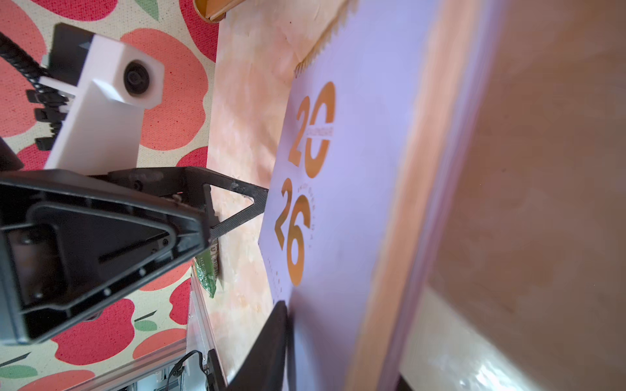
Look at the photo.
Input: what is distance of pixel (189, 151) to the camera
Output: About 43.6 centimetres from the camera.
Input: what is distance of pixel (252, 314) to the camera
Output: About 26.5 centimetres from the camera.
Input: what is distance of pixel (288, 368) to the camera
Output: About 8.2 centimetres from the camera.
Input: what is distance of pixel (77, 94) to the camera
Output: About 11.2 centimetres from the camera.
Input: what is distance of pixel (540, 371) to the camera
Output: About 7.7 centimetres from the camera.
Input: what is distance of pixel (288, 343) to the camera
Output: About 8.7 centimetres from the camera.
